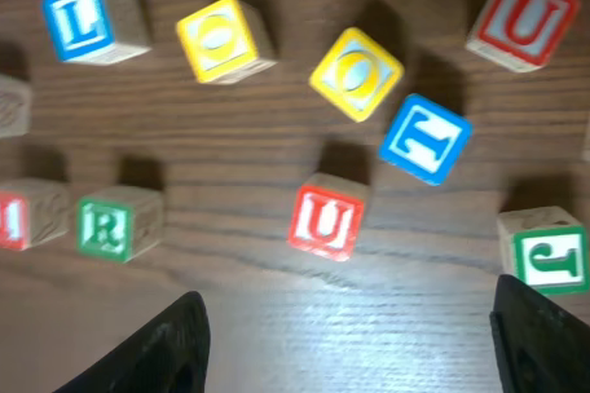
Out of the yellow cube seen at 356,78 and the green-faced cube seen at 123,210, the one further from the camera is the green-faced cube.
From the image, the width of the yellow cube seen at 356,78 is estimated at 3.0 centimetres.
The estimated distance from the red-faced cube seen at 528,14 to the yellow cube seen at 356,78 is 7.2 centimetres.
